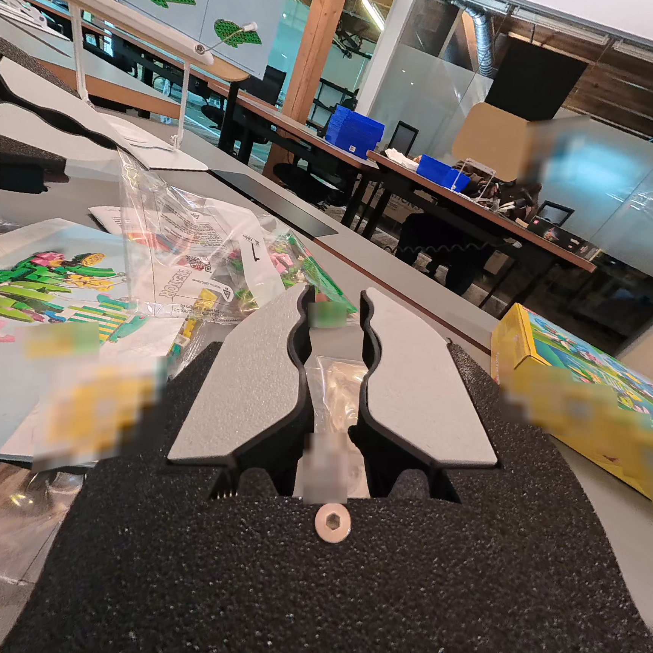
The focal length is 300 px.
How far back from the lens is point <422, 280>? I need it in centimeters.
55.3cm

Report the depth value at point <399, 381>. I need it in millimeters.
81mm

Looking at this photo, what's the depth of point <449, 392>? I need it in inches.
3.0in

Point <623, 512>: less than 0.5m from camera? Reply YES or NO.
YES

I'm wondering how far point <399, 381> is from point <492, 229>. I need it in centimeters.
169.6cm

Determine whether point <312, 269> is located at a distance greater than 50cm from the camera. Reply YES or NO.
NO

